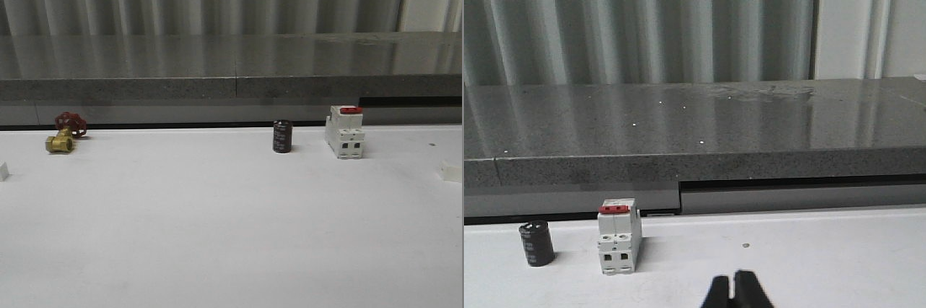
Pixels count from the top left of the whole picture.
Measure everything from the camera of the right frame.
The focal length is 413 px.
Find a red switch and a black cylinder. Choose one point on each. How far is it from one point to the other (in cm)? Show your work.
Red switch: pixel (620, 236), depth ≈ 45.6 cm
Black cylinder: pixel (536, 243), depth ≈ 47.0 cm
Gap across the image ≈ 9.7 cm
Depth gap = 47.0 - 45.6 = 1.4 cm
Total distance = sqrt(gap across the image^2 + depth gap^2) = sqrt(9.7^2 + 1.4^2) = 9.8 cm
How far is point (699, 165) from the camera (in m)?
0.555
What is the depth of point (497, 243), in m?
0.537
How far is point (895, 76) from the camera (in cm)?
113.2
